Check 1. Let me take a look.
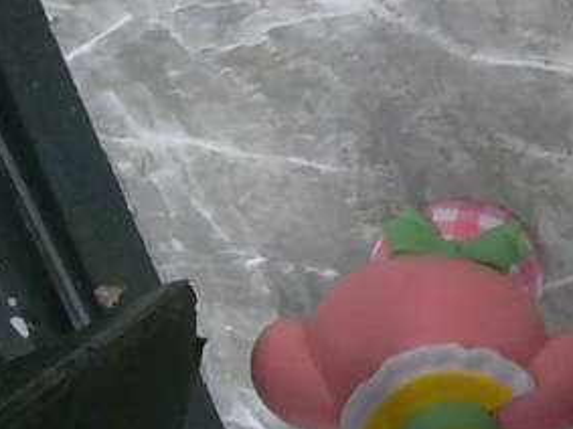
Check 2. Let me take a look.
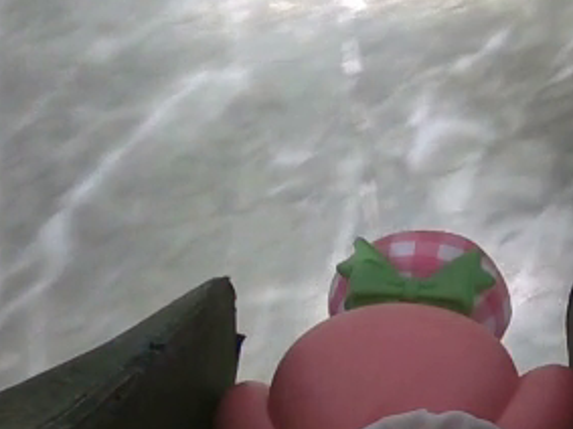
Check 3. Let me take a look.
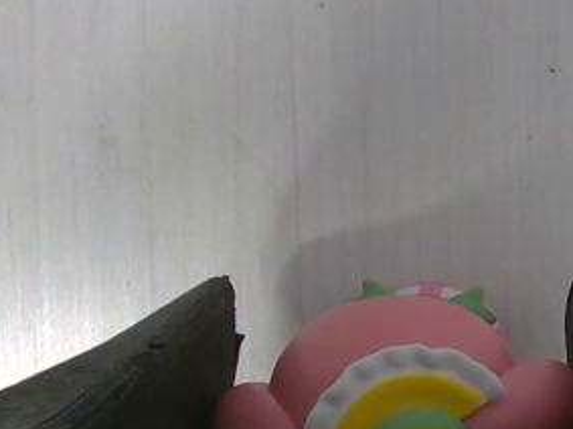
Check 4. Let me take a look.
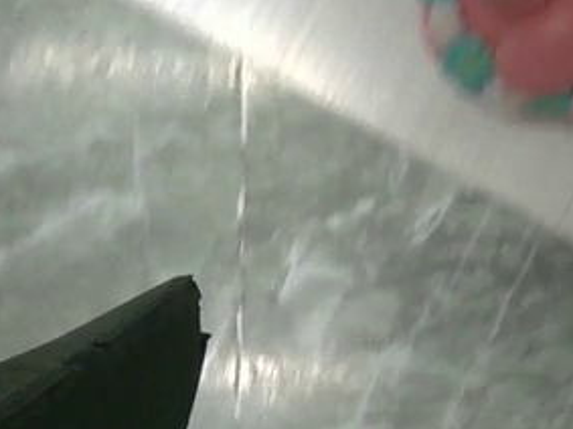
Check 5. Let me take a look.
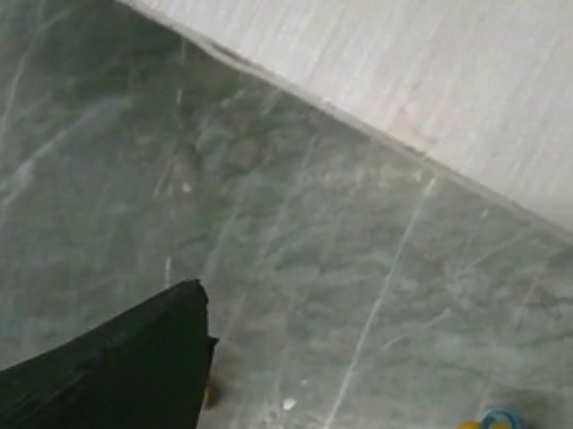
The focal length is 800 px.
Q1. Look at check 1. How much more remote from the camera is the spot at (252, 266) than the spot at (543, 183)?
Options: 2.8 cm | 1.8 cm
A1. 2.8 cm

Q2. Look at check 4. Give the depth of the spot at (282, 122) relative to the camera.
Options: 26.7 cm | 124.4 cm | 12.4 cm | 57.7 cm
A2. 26.7 cm

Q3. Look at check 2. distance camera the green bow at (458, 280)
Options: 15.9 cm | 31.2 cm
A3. 15.9 cm

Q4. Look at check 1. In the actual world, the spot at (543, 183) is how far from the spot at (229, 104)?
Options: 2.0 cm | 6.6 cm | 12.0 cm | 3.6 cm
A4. 6.6 cm

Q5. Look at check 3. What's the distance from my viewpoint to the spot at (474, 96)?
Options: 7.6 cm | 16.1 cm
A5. 16.1 cm

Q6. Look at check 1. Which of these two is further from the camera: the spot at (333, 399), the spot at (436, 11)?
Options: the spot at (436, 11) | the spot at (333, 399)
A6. the spot at (436, 11)

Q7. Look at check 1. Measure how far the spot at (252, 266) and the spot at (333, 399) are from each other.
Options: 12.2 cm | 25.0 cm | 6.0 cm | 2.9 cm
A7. 6.0 cm

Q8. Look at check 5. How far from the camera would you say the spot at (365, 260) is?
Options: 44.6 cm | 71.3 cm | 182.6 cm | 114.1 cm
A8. 44.6 cm

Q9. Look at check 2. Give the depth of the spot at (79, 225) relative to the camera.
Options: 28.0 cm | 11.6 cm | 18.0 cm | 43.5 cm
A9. 28.0 cm

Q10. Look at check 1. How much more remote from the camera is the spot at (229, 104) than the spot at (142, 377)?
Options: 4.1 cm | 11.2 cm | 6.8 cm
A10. 4.1 cm

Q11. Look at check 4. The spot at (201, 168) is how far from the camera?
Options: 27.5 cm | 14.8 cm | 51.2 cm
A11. 27.5 cm

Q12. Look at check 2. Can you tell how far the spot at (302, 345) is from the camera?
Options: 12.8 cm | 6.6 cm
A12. 12.8 cm

